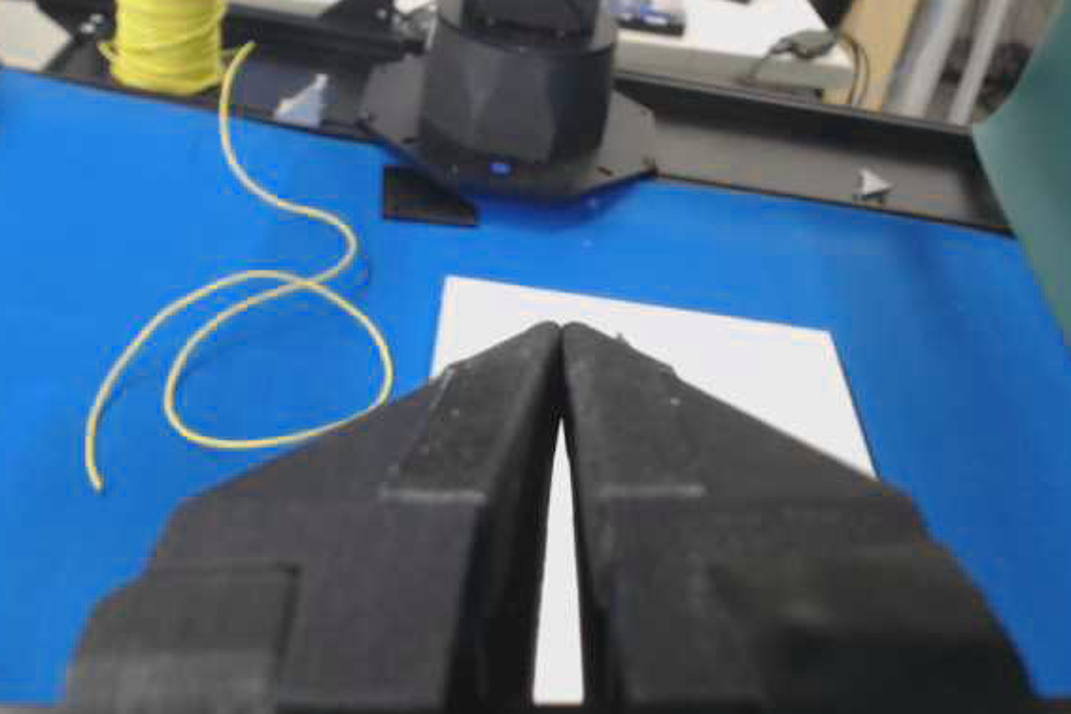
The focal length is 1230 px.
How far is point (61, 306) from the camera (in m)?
0.596
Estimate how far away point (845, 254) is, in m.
0.790
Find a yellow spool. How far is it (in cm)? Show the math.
Pixel: (167, 12)
Endpoints: (114, 14), (223, 22)
Apparent span = √((223 - 114)² + (22 - 14)²) = 109 px
Actual span ≈ 6.8 cm
Depth = focal length · actual span / apparent span = 1230 · 6.8 / 109 = 76.7 cm
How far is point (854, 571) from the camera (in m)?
0.073
